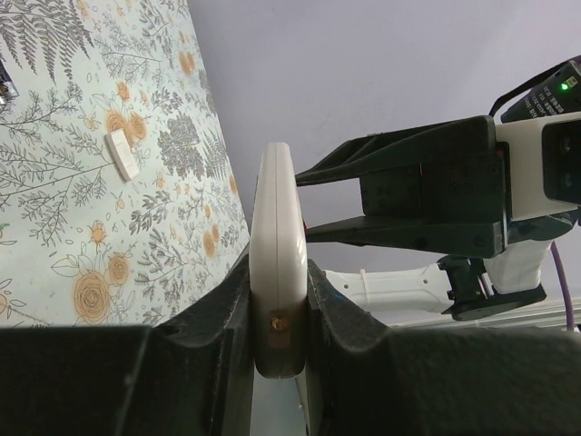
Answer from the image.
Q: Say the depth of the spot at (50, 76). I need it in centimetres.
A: 28.0 centimetres
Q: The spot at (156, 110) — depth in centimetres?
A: 45.2 centimetres
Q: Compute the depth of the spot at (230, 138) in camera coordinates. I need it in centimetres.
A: 76.9 centimetres
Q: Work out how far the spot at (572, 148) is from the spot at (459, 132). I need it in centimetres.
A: 5.4 centimetres
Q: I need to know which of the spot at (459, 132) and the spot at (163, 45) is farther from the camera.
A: The spot at (163, 45)
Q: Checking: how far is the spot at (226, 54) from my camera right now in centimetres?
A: 72.6 centimetres
